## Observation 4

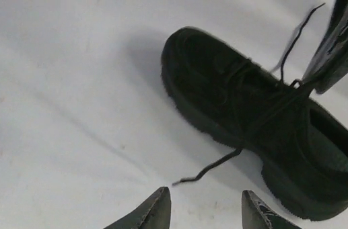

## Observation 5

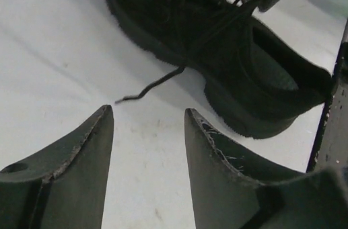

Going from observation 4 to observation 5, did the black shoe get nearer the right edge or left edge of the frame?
Left edge
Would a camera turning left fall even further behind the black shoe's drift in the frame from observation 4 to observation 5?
No
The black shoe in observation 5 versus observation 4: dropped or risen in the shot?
Risen
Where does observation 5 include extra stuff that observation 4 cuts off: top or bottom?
Bottom
